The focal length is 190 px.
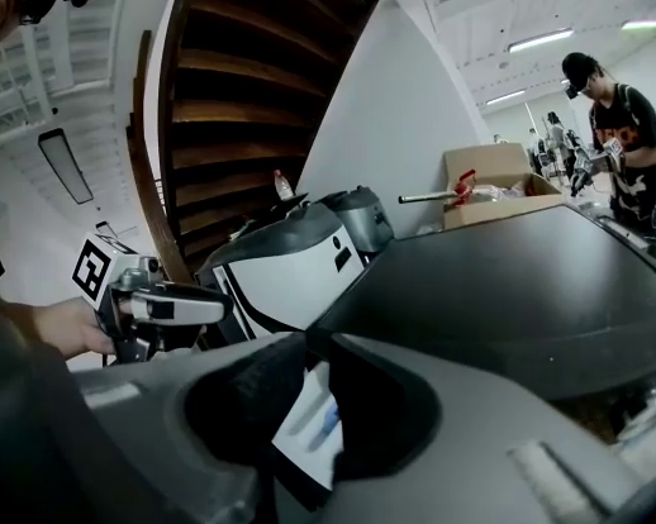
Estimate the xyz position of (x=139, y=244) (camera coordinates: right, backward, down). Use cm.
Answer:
(-372.5, -281.4, -23.6)

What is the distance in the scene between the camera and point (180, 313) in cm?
17.3

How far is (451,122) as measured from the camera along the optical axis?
40.65 inches

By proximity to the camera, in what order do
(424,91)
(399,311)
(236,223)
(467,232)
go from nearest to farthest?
(399,311) → (467,232) → (424,91) → (236,223)

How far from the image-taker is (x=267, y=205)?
72.81 inches

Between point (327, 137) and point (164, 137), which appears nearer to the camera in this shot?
point (164, 137)

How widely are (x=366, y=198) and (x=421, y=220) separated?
568mm

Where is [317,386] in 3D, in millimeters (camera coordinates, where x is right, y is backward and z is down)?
(-17, -311, 220)

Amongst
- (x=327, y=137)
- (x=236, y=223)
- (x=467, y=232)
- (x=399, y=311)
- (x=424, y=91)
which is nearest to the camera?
(x=399, y=311)

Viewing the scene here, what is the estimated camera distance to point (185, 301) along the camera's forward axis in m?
0.175

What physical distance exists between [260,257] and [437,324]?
479 millimetres

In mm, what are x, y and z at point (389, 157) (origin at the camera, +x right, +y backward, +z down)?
(504, -1365, -826)

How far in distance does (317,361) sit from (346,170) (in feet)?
5.304

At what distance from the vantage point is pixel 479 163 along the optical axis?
0.993 meters

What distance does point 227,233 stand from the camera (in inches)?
67.82

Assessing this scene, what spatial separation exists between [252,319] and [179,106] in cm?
113.7

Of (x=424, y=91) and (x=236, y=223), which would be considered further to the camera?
(x=236, y=223)

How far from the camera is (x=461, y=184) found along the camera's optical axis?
2.460 ft

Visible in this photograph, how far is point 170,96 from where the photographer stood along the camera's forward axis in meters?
0.522

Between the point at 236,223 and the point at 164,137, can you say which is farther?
the point at 236,223

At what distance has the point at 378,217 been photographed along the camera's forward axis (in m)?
1.279

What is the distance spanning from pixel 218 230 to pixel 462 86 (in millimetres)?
2592

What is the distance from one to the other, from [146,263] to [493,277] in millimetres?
536
